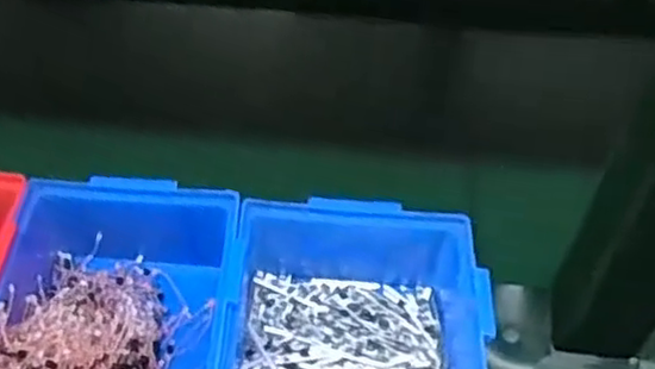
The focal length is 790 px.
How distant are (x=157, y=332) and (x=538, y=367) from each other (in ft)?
0.684

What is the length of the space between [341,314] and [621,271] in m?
0.142

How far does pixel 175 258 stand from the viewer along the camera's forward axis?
0.486 meters

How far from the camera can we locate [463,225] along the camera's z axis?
0.420 metres

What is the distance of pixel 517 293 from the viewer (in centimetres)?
47.6

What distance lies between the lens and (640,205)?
1.194 ft

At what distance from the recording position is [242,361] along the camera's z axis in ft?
1.333

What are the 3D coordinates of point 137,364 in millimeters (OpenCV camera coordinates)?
(-99, 95, 399)

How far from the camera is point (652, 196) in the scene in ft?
1.181

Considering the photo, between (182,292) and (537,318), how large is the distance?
202 mm

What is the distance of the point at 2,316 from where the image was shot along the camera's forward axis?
0.362 m

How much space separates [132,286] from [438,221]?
0.174 m

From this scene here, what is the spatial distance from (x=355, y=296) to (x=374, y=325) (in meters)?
0.025

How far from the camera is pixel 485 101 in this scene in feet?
3.900

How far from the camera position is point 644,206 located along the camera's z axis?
36.3cm

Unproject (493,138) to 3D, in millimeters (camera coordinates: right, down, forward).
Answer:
(237, -65, 1206)

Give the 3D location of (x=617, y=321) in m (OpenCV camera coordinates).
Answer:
(0.140, 0.068, 0.409)
